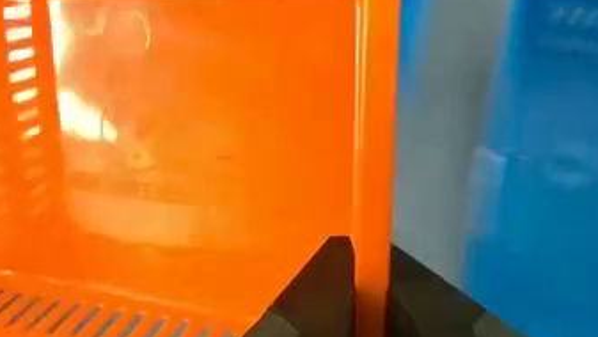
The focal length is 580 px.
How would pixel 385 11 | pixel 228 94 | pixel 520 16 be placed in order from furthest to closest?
pixel 520 16
pixel 228 94
pixel 385 11

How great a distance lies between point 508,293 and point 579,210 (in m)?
0.06

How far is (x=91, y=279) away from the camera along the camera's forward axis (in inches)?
7.61

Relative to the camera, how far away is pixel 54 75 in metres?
0.19

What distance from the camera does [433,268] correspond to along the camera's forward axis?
29.2 centimetres

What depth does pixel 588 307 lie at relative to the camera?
0.908 feet

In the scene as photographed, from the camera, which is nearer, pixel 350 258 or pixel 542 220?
pixel 350 258

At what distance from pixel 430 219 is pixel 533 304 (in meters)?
0.06

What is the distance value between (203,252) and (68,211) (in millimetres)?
51

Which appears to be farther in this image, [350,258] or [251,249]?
[251,249]

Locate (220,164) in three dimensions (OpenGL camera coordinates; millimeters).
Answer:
(-24, 1, -175)

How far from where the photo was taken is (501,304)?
11.10 inches

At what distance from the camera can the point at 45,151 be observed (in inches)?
7.66

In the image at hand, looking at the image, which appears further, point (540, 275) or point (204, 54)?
point (540, 275)

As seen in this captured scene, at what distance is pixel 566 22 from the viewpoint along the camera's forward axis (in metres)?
0.27

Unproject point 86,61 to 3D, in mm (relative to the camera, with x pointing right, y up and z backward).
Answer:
(-69, 35, -186)

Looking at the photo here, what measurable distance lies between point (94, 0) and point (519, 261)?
22.5 cm

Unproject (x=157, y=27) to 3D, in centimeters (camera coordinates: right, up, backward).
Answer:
(-4.3, 4.3, -17.6)

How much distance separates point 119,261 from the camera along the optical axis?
0.19m

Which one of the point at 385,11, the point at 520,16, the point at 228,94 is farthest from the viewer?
the point at 520,16

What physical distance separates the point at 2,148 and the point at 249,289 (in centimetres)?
9.6

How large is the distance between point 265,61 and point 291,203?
42 mm

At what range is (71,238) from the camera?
19.5 cm
